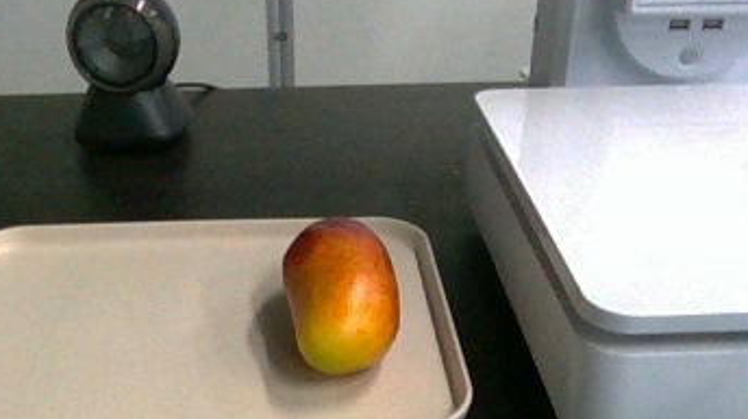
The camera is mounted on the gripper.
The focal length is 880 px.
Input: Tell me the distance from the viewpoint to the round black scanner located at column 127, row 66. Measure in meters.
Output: I'd estimate 0.72 m.
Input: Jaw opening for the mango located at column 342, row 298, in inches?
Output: 2 in, roughly.
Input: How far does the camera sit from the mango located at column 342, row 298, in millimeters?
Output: It's about 438 mm away.
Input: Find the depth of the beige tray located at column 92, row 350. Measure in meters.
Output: I'd say 0.48 m.
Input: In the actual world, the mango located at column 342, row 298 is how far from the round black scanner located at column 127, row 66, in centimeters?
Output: The distance is about 37 cm.
